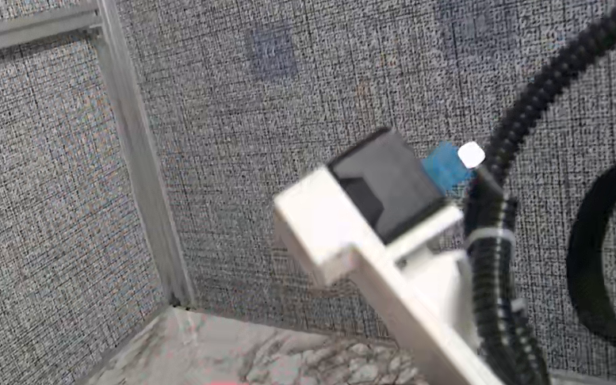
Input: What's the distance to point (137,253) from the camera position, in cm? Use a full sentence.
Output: The z-distance from the camera to point (137,253) is 86.3 centimeters.
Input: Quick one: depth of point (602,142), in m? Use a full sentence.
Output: In this image, the depth of point (602,142) is roughly 0.606 meters.
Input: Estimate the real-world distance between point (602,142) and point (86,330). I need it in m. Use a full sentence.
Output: The 3D distance between point (602,142) and point (86,330) comes to 0.667 meters.
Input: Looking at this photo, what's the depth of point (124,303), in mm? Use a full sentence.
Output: In this image, the depth of point (124,303) is roughly 833 millimeters.
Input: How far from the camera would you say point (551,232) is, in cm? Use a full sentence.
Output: From where the picture was taken, point (551,232) is about 65.6 centimeters away.
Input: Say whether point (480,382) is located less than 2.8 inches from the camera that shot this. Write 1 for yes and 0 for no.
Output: 0
